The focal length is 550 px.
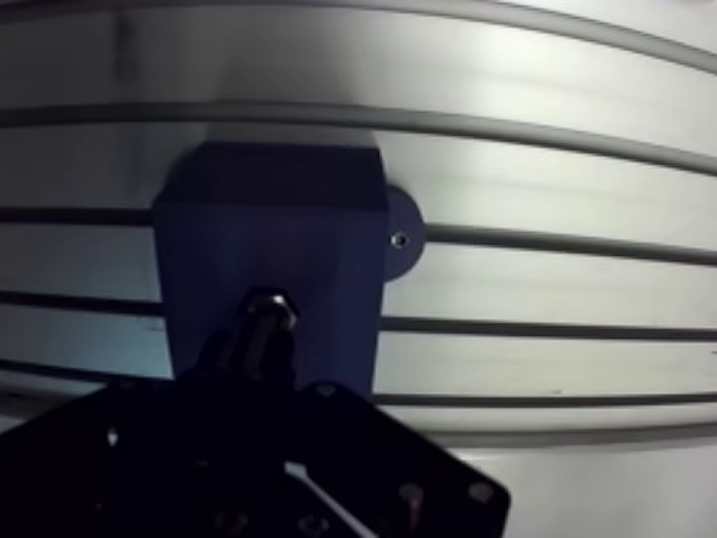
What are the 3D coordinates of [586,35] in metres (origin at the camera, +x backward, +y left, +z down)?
(-0.206, -0.098, -0.101)

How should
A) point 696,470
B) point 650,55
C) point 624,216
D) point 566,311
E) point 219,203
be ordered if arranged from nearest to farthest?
point 219,203
point 650,55
point 624,216
point 566,311
point 696,470

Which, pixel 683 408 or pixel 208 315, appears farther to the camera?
pixel 683 408

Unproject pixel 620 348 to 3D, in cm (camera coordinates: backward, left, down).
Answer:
(-28.0, -14.6, 4.4)

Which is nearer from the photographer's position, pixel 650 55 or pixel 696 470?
pixel 650 55

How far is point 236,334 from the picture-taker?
16.3 centimetres

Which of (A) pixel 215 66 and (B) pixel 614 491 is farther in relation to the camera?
(B) pixel 614 491

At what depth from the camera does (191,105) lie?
220mm

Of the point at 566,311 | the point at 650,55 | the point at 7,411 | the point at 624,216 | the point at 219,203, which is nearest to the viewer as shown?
the point at 219,203

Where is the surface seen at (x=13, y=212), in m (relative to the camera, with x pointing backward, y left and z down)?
(-0.240, 0.177, -0.030)

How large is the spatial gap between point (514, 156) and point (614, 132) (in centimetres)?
4.9

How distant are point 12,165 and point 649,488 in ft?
1.446

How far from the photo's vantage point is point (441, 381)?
28.7 cm

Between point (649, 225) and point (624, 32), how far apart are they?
94mm

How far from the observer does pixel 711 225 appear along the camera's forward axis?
0.242m

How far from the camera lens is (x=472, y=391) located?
0.291 metres

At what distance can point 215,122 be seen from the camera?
0.718 feet

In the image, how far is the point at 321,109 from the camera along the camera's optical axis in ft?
0.728

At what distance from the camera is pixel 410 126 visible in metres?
0.227

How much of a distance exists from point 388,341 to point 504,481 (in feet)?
0.433

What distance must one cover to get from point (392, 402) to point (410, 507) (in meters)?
0.207

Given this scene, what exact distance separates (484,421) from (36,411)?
0.900 ft

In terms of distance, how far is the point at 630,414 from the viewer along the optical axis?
0.306 metres
